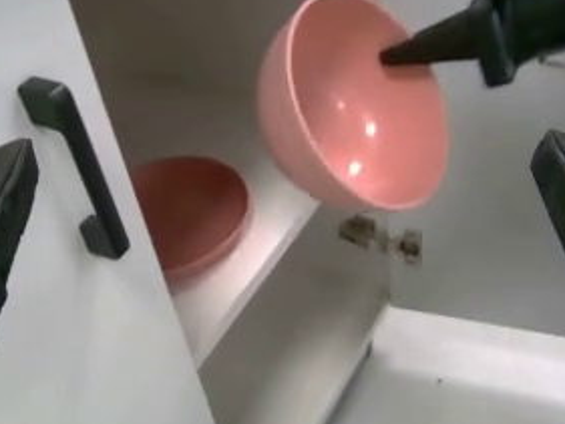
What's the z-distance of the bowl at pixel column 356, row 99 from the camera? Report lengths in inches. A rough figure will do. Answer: 20
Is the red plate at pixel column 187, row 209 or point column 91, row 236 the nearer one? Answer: point column 91, row 236
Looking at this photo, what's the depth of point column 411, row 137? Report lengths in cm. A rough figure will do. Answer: 49
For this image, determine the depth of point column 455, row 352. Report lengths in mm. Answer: 962
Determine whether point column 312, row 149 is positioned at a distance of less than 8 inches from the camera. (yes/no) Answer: No.
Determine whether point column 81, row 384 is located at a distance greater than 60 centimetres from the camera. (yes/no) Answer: No.
